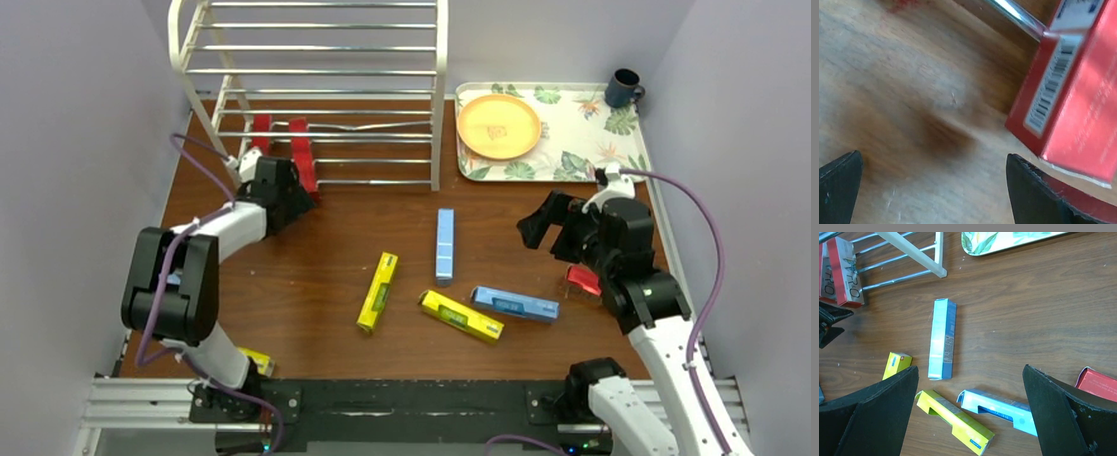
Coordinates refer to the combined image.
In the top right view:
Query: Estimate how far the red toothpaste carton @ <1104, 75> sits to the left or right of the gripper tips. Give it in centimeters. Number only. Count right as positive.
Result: +6.8
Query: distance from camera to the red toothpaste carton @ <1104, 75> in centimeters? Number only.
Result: 10.9
